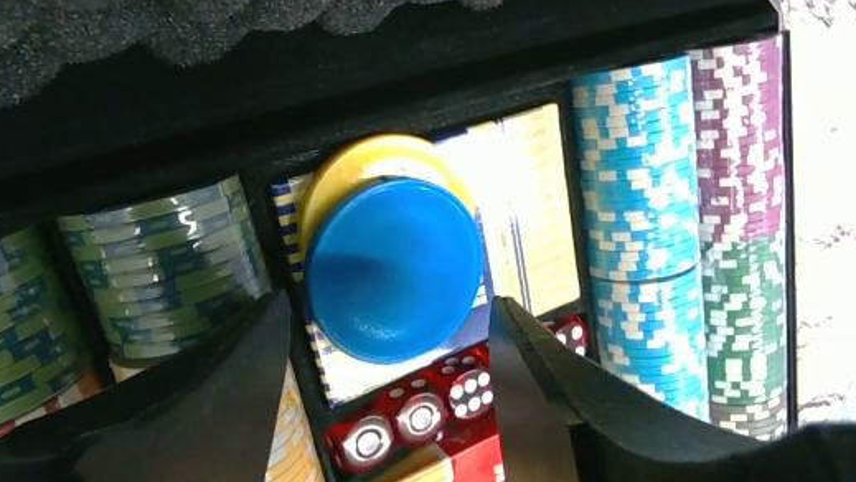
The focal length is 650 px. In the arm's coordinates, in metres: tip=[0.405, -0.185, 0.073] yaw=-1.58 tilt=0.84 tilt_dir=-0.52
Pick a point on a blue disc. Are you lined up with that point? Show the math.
Blue disc: at (391, 269)
Going straight down, the gripper lands at: (357, 294)
Error right in the image: about 0.010 m
Error up in the image: about 0.005 m
Image right, in the arm's axes = (cos(yaw), sin(yaw)) = (cos(-1.58), sin(-1.58)) = (-0.009, -1.000)
Image up, in the arm's axes = (-sin(yaw), cos(yaw)) = (1.000, -0.009)
Move = error right * image right + error up * image up = 0.010 * (-0.009, -1.000) + 0.005 * (1.000, -0.009) = (0.005, -0.010) m
Goal = tip + move = (0.405, -0.185) + (0.005, -0.010) = (0.410, -0.195) m
Length of the move = sqrt(0.005^2 + (-0.010)^2) = 0.011 m
Lined up (within 0.02 m)? 0.011 < 0.02, so yes
